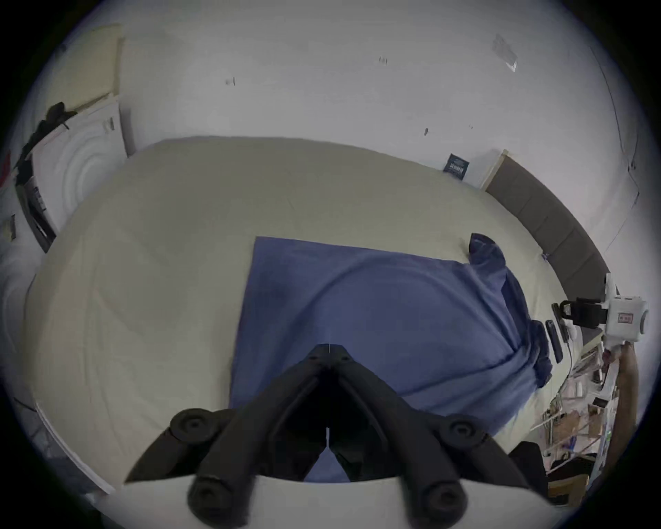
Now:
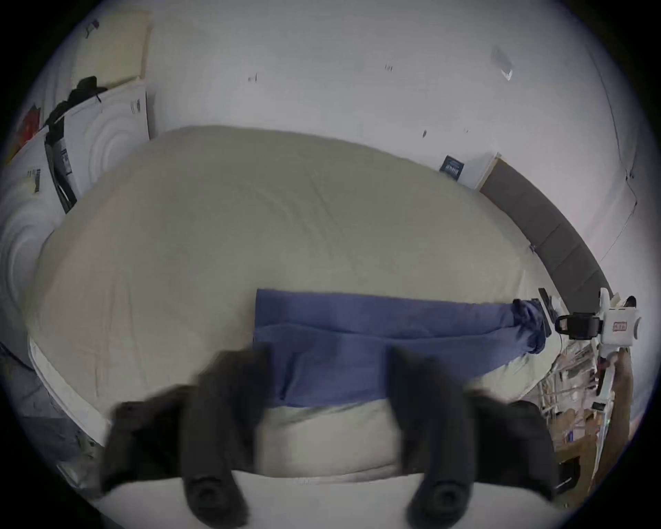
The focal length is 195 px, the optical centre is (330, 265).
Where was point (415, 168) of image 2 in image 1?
[417, 172]
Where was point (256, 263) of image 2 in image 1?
[213, 357]
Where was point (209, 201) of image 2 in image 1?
[162, 259]
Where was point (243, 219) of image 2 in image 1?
[197, 287]
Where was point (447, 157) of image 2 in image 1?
[451, 156]
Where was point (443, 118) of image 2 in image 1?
[446, 114]
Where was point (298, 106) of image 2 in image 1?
[281, 108]
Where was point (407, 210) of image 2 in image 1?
[409, 241]
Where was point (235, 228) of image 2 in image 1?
[188, 302]
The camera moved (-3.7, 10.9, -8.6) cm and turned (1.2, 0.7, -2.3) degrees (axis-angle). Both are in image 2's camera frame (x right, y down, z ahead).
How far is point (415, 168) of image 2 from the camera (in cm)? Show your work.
In image 1: (417, 172)
Lens distortion: too large to triangulate
Depth ~ 84.6 cm
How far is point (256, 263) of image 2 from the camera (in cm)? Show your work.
In image 1: (213, 357)
Lens distortion: too large to triangulate
Depth ~ 26.7 cm
